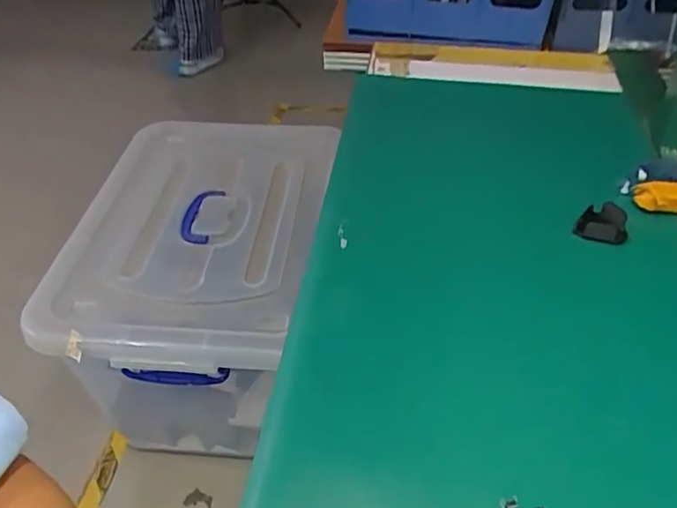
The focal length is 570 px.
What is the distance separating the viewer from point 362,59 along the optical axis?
818 millimetres

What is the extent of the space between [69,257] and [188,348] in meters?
0.258

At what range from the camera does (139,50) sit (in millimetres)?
2498

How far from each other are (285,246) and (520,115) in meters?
0.810

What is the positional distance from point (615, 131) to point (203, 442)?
0.884 meters

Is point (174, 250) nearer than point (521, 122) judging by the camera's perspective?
No

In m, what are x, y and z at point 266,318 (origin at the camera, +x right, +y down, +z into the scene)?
(-0.110, 0.099, 0.864)

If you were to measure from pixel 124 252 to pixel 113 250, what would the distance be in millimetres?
19

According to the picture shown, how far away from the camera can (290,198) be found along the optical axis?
122.7 centimetres

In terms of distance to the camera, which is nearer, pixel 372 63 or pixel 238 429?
pixel 372 63

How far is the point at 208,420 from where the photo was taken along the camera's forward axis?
104.8 cm

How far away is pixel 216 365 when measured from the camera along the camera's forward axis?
0.820 metres

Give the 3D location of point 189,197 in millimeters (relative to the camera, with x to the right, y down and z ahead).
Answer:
(-287, -109, 1083)

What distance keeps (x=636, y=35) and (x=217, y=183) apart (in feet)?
2.392

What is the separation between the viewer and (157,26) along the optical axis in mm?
2394

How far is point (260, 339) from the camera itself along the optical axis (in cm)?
83.1

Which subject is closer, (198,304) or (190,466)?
(198,304)

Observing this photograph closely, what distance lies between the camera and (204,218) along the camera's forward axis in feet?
3.323

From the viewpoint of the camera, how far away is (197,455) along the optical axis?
3.646 feet

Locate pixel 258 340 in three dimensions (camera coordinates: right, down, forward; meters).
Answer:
(-0.118, 0.127, 0.829)

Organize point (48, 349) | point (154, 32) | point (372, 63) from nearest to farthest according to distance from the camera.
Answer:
point (372, 63)
point (48, 349)
point (154, 32)

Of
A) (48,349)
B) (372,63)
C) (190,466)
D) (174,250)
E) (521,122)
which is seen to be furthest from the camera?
(190,466)

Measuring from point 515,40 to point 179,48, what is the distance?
6.170 ft
